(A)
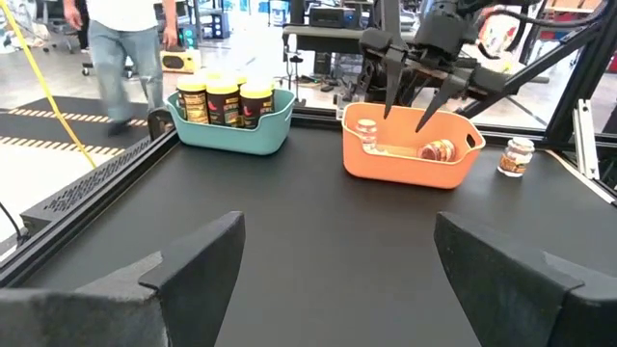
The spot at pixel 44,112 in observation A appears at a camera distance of 271 cm.
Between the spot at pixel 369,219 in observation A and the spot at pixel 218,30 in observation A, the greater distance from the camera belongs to the spot at pixel 218,30 in observation A.
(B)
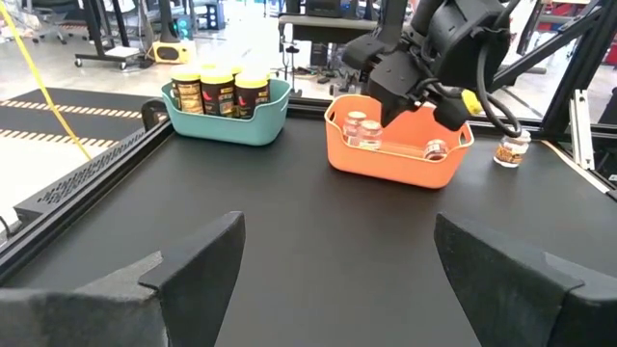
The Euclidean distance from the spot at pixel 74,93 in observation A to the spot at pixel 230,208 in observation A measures 368 cm.
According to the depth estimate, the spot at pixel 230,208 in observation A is 41 cm from the camera.
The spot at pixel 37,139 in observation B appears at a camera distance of 218 cm.
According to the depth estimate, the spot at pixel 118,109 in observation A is 228 cm from the camera.
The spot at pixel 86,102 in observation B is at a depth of 276 cm.
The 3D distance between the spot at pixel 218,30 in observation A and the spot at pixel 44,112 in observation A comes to 274 cm.
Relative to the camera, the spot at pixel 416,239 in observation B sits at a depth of 37 cm.
